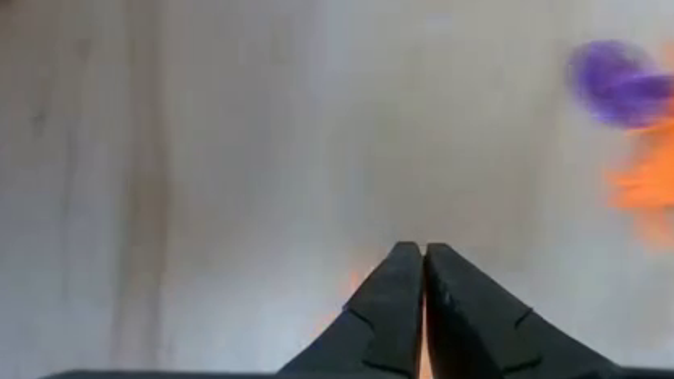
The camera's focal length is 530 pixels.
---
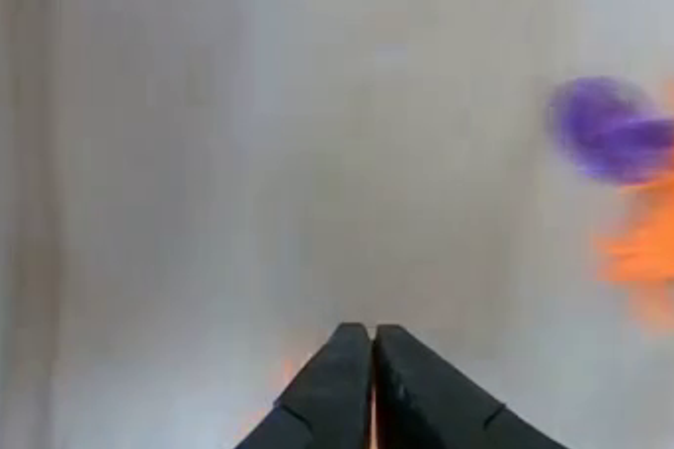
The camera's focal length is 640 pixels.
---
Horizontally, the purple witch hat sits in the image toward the right.
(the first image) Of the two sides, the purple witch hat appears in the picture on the right.
